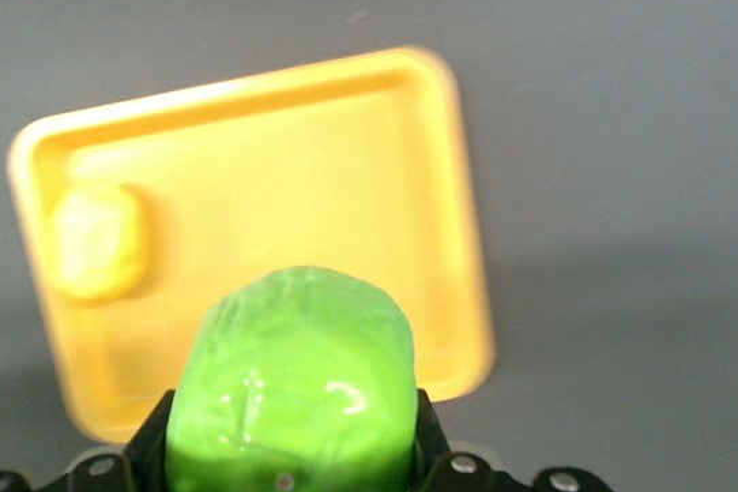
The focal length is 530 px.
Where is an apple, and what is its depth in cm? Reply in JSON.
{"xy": [293, 419], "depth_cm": 11.0}
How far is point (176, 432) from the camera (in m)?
0.120
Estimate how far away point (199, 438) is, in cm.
11.4
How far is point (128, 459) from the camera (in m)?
0.118
